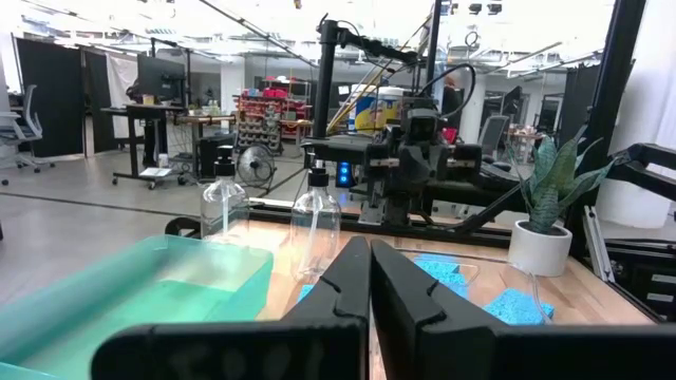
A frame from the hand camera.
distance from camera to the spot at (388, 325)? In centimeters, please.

Maybe 8.1 cm.

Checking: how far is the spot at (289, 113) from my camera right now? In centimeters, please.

409.9 cm.

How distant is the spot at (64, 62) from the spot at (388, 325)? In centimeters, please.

453.3 cm

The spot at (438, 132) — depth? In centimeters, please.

Estimated at 55.2 cm.

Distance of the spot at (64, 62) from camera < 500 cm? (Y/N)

Y

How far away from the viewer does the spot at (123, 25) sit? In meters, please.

Approximately 4.270 m.

